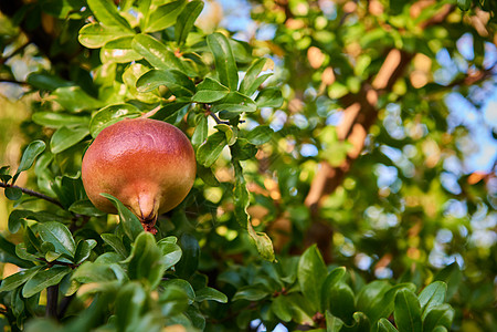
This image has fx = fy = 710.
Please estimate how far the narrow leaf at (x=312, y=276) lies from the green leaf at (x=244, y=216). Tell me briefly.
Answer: Around 9.7cm.
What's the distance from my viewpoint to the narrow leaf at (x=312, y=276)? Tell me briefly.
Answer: Roughly 56.7cm.
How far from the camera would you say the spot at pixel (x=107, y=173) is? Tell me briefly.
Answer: Close to 45.7cm.
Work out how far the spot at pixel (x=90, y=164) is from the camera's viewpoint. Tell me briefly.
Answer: Around 46.5cm.
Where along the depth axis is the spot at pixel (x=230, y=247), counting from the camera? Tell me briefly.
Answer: Looks like 69.4cm.
